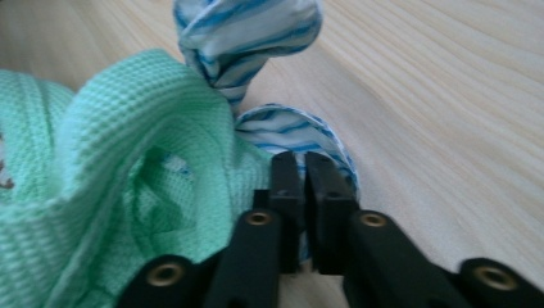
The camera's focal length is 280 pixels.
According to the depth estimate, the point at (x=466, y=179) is 4.6 inches from the camera.
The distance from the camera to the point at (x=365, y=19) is 6.2 inches.
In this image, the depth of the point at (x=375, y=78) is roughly 5.6 inches.
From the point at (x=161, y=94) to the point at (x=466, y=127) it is 5.1 inches.
